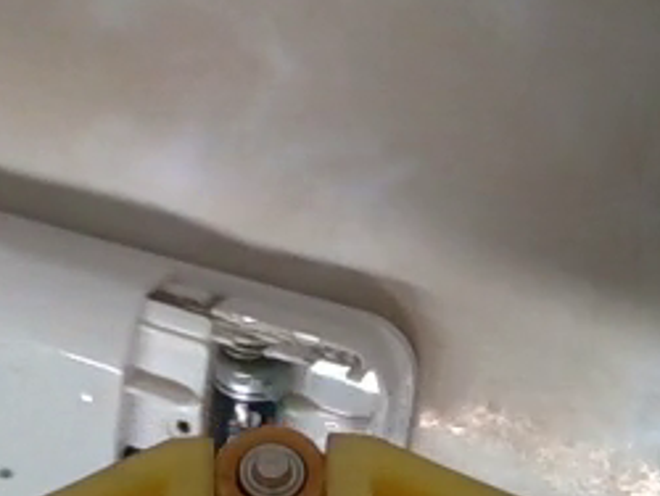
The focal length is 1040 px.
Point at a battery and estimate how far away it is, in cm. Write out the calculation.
Pixel: (246, 381)
Edge pixels: (209, 397), (283, 397)
Apparent span = 283 - 209 = 74 px
Real span ≈ 1.0 cm
Distance = focal length × real span / apparent span = 1040 × 1.0 / 74 = 14.1 cm
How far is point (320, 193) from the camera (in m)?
0.146
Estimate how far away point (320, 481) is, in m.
0.083
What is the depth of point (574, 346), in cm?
13.5
